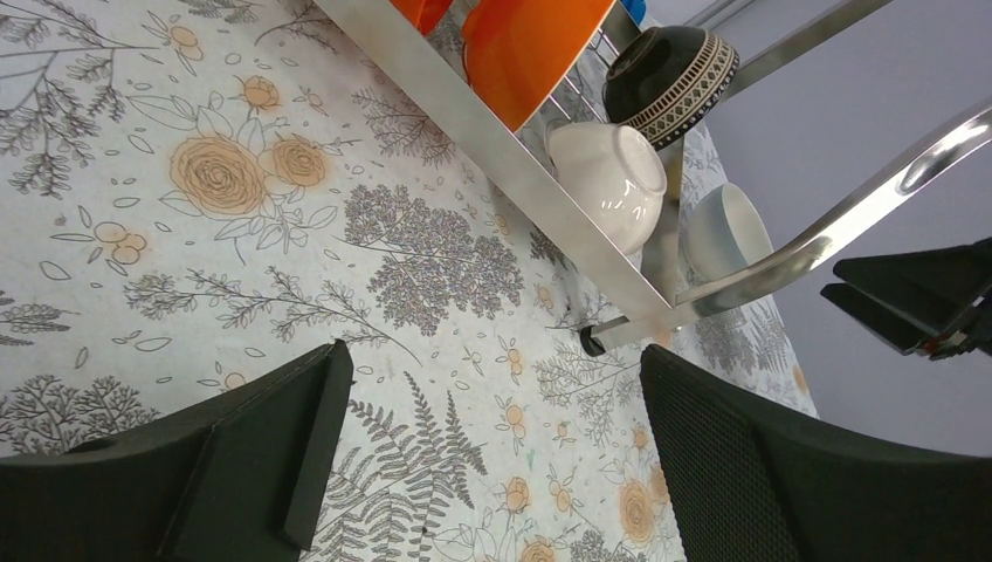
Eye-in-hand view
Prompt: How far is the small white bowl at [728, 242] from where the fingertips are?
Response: About 42.0 cm.

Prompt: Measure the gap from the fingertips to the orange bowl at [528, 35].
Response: About 17.7 cm.

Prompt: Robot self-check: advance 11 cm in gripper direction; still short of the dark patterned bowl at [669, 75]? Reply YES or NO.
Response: YES.

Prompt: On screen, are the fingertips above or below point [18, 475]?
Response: Above.

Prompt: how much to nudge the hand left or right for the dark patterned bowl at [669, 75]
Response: Right by 12.8 cm.

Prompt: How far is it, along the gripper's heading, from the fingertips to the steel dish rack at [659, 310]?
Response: About 11.1 cm.

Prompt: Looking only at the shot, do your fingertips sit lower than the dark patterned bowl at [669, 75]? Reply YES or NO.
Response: YES.

